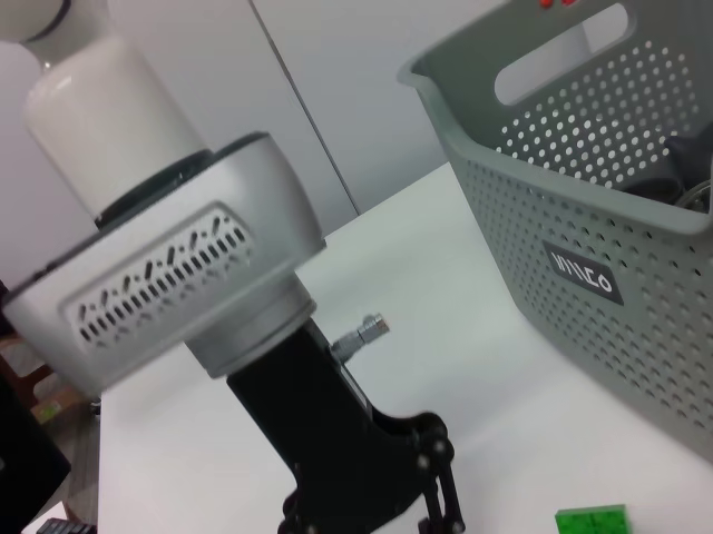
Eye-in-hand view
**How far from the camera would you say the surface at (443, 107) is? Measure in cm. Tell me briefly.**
Its depth is about 39.2 cm.

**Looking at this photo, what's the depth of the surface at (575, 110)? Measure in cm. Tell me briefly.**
Looks like 50.7 cm.

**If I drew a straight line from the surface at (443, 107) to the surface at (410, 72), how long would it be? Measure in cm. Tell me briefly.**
About 4.7 cm.

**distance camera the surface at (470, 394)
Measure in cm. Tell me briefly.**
I'd estimate 44.5 cm.

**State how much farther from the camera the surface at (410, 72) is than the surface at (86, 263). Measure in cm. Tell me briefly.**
My estimate is 18.0 cm.

